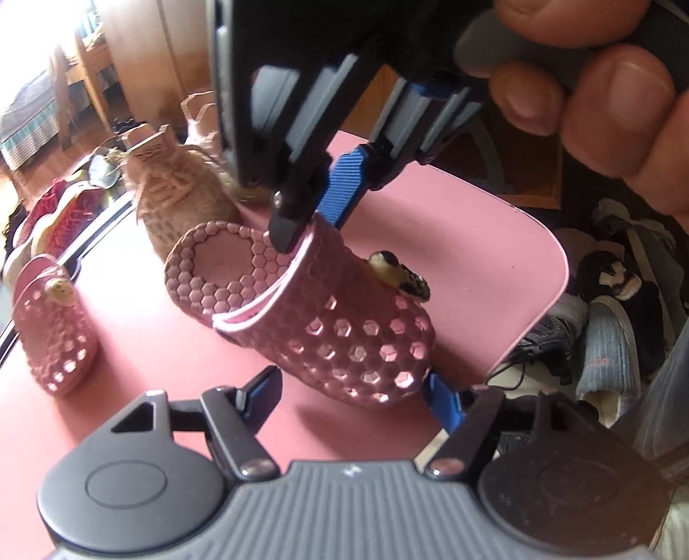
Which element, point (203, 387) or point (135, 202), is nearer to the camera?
point (203, 387)

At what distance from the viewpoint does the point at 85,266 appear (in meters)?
0.22

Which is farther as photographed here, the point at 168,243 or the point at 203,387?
the point at 168,243

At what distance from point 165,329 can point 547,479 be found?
21.6 cm

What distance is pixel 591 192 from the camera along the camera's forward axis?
0.64 m

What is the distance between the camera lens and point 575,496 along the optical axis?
0.134 feet

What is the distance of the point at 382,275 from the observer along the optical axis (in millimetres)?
143

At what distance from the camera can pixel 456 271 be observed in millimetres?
203

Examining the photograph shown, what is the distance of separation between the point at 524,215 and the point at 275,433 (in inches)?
9.53

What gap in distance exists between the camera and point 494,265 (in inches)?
8.09

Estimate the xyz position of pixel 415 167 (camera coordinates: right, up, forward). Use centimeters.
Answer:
(5.6, 11.5, 26.4)

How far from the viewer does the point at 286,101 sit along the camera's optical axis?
73 millimetres

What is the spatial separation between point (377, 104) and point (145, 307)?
0.30m

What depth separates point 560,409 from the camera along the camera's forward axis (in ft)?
0.25

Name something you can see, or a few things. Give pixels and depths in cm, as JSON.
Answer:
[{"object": "small clog", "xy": [345, 318], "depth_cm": 12.9}, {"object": "pink worktop", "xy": [495, 241], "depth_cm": 21.7}]

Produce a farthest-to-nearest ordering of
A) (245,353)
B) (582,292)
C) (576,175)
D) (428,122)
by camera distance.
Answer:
(576,175), (582,292), (245,353), (428,122)

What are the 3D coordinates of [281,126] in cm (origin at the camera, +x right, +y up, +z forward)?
(-2.0, 4.8, 8.0)

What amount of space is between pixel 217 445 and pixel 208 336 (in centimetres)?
13.0
